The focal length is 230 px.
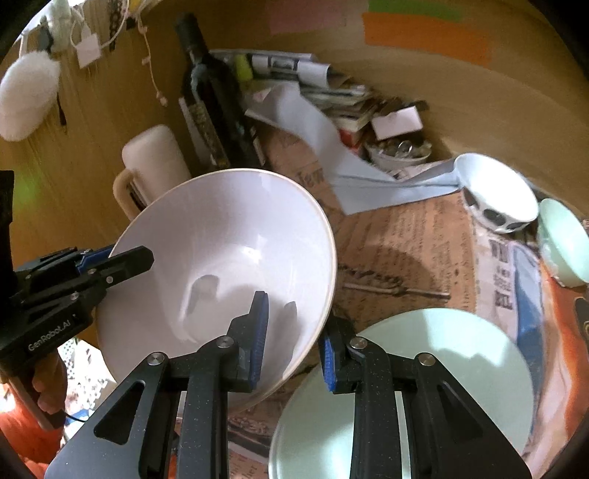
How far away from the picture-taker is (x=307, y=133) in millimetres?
272

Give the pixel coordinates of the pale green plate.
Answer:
(485, 381)

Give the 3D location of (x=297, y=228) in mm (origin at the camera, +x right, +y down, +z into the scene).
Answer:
(5, -9, 133)

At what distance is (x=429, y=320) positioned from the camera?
0.13 m

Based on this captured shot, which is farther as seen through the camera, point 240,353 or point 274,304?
point 274,304

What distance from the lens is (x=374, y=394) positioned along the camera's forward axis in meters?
0.05

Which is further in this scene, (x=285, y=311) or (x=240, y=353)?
(x=285, y=311)

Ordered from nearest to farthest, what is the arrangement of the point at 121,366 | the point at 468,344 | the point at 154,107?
the point at 121,366
the point at 468,344
the point at 154,107

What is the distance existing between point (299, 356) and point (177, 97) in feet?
1.28

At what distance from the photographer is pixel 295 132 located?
27.5 cm

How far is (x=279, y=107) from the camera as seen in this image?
264 mm

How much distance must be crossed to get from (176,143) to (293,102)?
0.556 feet

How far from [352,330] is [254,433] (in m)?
0.12

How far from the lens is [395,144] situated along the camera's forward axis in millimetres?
279

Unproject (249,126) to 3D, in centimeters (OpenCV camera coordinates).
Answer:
(-5.0, -15.0, 25.9)

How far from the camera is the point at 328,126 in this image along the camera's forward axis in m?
0.27

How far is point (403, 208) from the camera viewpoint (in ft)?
0.84

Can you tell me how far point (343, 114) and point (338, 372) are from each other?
30.0 cm
